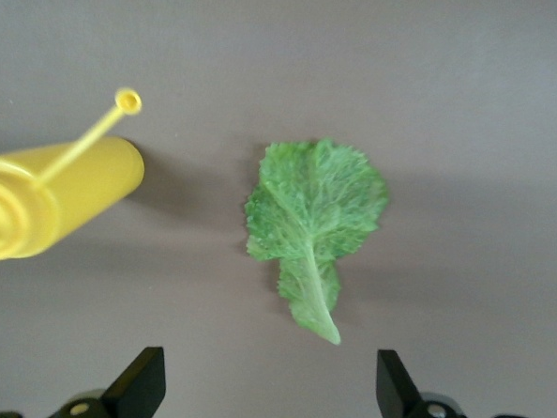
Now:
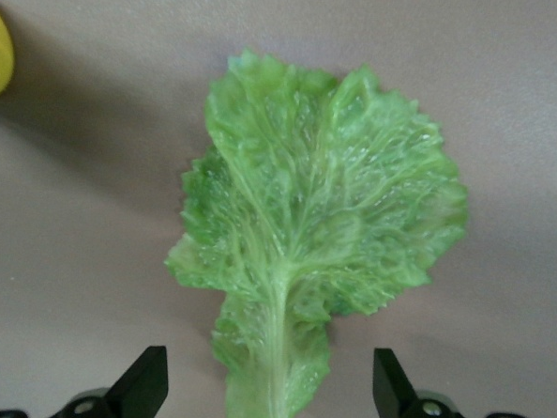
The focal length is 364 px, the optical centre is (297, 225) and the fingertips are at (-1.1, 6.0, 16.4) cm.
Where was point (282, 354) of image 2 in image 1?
[318, 280]
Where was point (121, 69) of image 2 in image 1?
[202, 160]
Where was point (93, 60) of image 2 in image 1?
[186, 159]
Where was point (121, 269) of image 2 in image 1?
[216, 264]
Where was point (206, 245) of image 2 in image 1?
[263, 238]
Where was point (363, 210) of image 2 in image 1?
[339, 201]
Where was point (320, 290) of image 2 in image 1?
[326, 246]
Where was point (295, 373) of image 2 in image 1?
[325, 290]
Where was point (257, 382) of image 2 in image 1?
[309, 299]
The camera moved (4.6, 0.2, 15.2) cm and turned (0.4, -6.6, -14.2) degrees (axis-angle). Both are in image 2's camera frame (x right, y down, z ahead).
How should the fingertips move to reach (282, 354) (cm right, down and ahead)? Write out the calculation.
Same point in image 1: (318, 280)
Lens distortion: small
With the camera's turn undone = (318, 280) rotated by (-0.4, 6.6, 14.2) degrees = (345, 292)
Parallax in x = 345 − 282 = 63 px
Pixels from centre = 345 − 297 = 48 px
Depth = (focal length × move right − pixels from centre × move ahead) ÷ parallax = (364 × 4.6 − 48 × 15.2) ÷ 63 = (1674.4 − 729.6) ÷ 63 = 944.8 ÷ 63 = 15.0 cm
Right of the camera = (x − centre x) × depth ÷ focal length = (282 − 297) × 15.0 ÷ 364 = -0.6 cm
Down from the camera = (y − centre y) × depth ÷ focal length = (354 − 225) × 15.0 ÷ 364 = 5.3 cm
Offset = (right, down, depth) − fingertips = (-0.6, 5.3, 15.0) − (-1.1, 6.0, 16.4) = (0.5, -0.7, -1.4) cm
Between the fingers? yes
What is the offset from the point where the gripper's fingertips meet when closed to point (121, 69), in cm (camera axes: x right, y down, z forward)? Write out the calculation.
Same point in image 1: (202, 160)
Lens distortion: small
With the camera's turn undone = (202, 160) rotated by (-0.4, 6.6, 14.2) degrees = (263, 148)
Parallax in x = 263 − 121 = 142 px
Pixels from centre = 263 − 297 = -34 px
Depth = (focal length × move right − pixels from centre × move ahead) ÷ parallax = (364 × 4.6 − (-34) × 15.2) ÷ 142 = (1674.4 − (-516.8)) ÷ 142 = 2191.2 ÷ 142 = 15.4 cm
Right of the camera = (x − centre x) × depth ÷ focal length = (121 − 297) × 15.4 ÷ 364 = -7.4 cm
Down from the camera = (y − centre y) × depth ÷ focal length = (69 − 225) × 15.4 ÷ 364 = -6.6 cm
Offset = (right, down, depth) − fingertips = (-7.4, -6.6, 15.4) − (-1.1, 6.0, 16.4) = (-6.3, -12.6, -1.0) cm
Between the fingers? no
